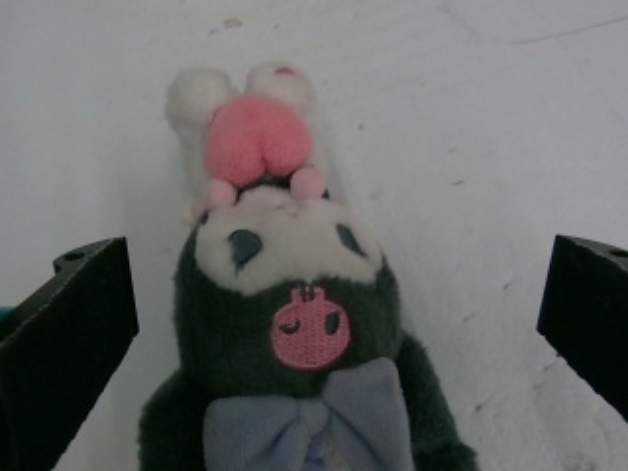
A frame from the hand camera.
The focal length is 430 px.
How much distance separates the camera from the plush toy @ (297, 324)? Estimated at 9.4 centimeters.
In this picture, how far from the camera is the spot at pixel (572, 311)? Its depth is about 9.1 centimeters.
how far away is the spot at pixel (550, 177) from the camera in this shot I'd estimate 17.0 centimeters.
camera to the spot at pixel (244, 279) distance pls Estimated at 9.5 centimeters.
